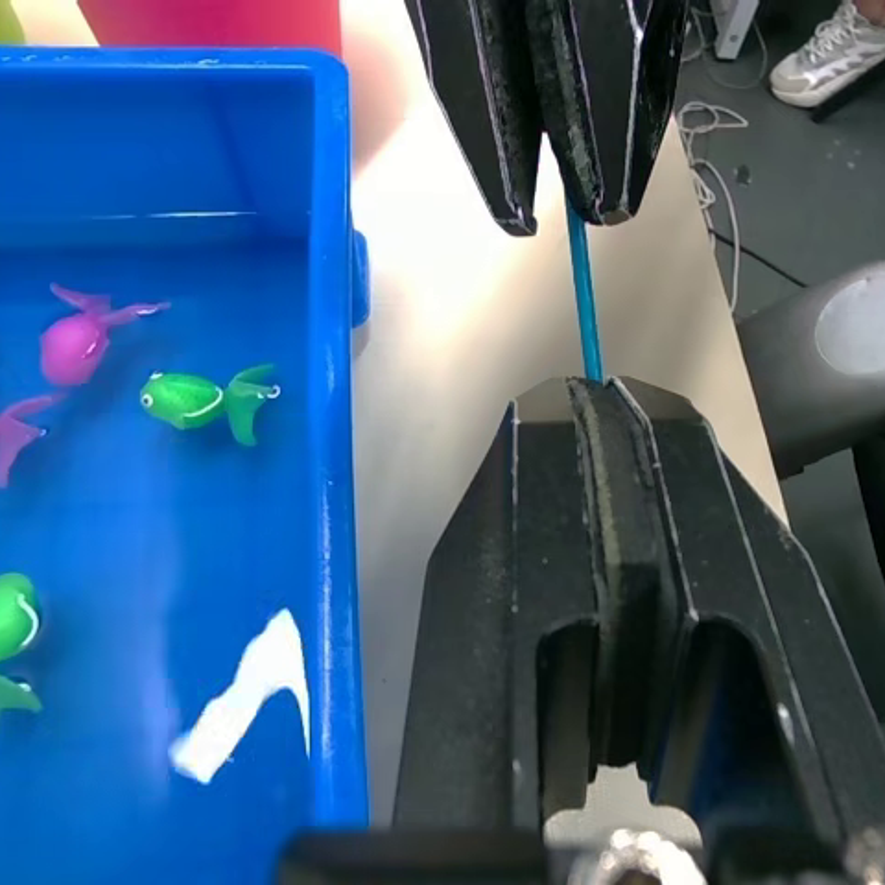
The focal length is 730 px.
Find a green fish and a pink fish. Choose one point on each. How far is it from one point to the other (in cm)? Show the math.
Green fish: at (185, 401), depth ≈ 20.7 cm
Pink fish: at (74, 342), depth ≈ 21.1 cm
Offset across the image ≈ 4.0 cm
Depth offset = 21.1 - 20.7 = 0.4 cm
Straight-line distance = √(offset across the image² + depth offset²) = √(4.0² + 0.4²) = 4.0 cm
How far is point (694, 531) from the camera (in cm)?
6.2
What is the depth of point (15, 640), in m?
0.183
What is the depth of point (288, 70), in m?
0.187
